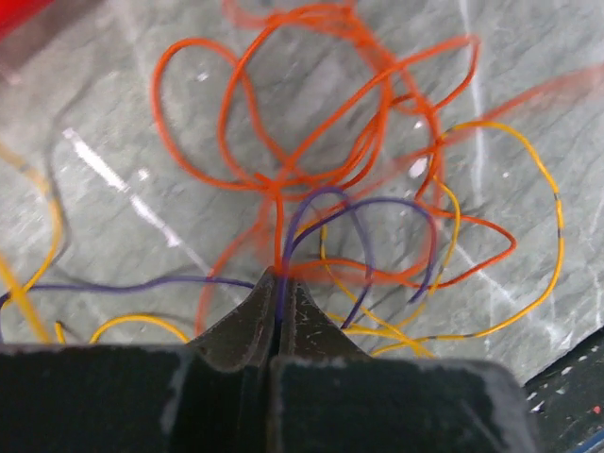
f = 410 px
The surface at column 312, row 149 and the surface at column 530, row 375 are 163 mm apart.
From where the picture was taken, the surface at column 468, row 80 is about 144 mm away.
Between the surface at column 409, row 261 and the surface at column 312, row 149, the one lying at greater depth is the surface at column 409, row 261.
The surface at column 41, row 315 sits 142 mm from the camera.
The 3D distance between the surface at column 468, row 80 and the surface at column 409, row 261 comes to 71 mm.
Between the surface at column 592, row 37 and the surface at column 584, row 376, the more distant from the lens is the surface at column 584, row 376.
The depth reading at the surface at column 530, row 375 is 203 mm.
